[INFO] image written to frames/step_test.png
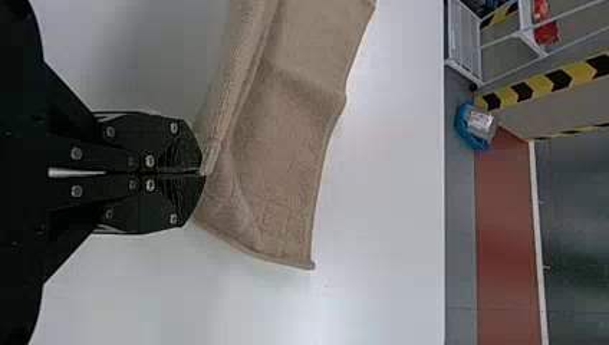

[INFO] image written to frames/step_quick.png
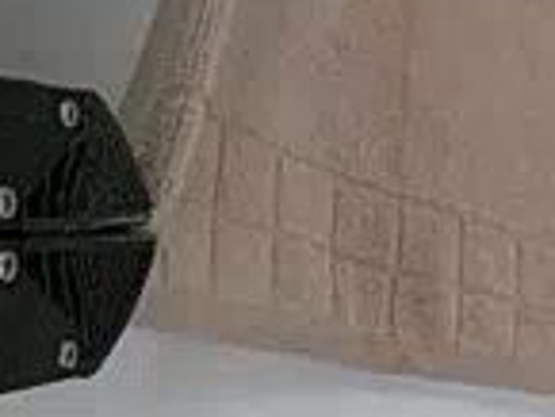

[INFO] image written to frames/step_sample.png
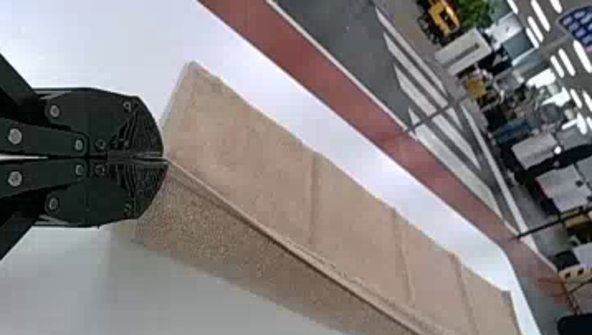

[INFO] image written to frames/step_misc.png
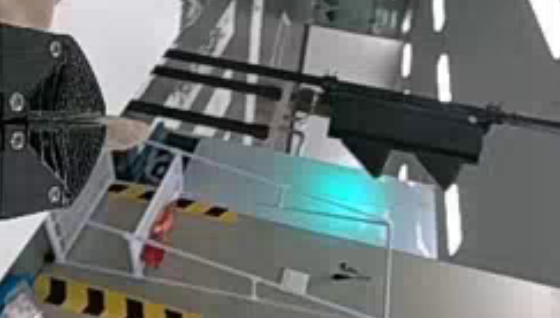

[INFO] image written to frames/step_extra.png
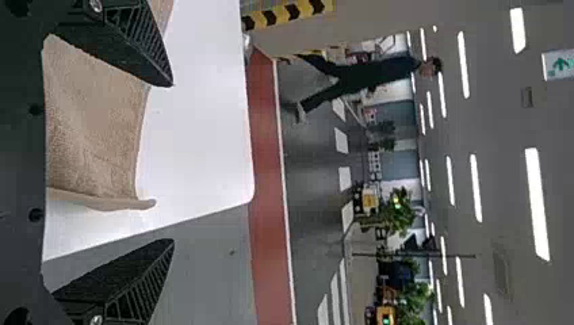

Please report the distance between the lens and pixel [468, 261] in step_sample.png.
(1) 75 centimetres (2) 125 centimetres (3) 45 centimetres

1

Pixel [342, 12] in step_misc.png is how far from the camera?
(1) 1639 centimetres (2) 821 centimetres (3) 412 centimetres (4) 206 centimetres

2

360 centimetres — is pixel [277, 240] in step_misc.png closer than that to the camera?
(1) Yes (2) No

1

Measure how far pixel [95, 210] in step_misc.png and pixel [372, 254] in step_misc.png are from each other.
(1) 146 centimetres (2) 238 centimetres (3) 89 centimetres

1

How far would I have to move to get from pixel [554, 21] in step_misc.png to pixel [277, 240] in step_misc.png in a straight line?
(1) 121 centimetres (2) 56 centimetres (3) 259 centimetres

3

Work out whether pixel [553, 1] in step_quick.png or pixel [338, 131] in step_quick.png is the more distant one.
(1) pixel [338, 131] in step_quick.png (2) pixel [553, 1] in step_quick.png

2

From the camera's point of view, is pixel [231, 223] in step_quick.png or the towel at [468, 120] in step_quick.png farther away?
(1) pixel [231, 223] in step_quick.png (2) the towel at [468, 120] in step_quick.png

2

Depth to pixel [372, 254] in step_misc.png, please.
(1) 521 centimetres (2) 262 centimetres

2

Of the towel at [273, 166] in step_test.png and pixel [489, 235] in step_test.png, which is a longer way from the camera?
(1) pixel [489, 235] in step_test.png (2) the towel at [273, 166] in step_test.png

1

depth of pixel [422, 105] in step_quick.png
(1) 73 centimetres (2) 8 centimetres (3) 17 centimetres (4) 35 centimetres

4

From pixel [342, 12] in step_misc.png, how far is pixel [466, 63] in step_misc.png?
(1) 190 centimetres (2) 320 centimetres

2

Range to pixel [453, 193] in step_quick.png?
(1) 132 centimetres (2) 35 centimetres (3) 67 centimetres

2

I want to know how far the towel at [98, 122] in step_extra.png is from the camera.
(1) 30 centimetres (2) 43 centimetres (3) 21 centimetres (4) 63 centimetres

1

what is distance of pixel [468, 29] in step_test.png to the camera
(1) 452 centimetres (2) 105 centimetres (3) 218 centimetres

3

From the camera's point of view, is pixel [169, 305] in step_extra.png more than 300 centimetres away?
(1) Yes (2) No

2

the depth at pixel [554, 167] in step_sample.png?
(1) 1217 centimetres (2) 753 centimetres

2

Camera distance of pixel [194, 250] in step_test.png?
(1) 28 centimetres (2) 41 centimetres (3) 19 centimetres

1

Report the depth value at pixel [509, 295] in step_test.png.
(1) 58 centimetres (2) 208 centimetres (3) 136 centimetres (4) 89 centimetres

2

